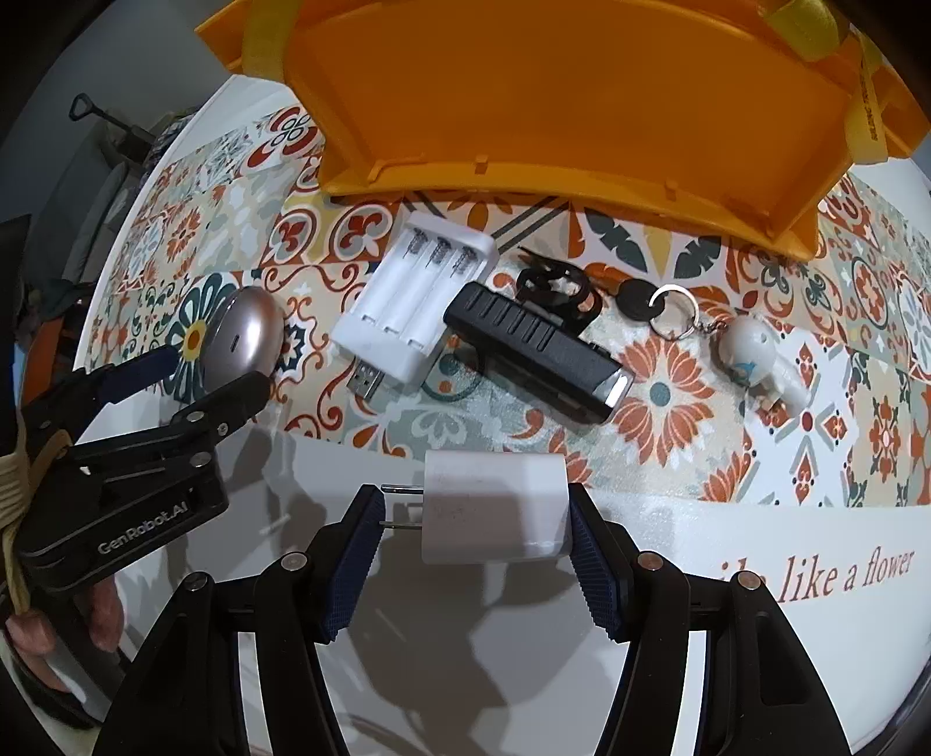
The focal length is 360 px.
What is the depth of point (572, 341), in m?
0.120
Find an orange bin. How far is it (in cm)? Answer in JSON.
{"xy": [564, 116], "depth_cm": 11.1}
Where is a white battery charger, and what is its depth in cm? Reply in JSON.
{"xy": [395, 329], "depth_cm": 15.7}
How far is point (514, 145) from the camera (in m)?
0.137
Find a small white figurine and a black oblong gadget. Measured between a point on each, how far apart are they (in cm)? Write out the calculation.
Small white figurine: pixel (748, 342), depth ≈ 11.1 cm
Black oblong gadget: pixel (574, 368), depth ≈ 11.9 cm
Difference in the image plane ≈ 7.7 cm
Depth difference = 11.9 - 11.1 = 0.8 cm
Straight-line distance = √(difference in the image plane² + depth difference²) = √(7.7² + 0.8²) = 7.7 cm
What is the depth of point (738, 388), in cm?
13.2
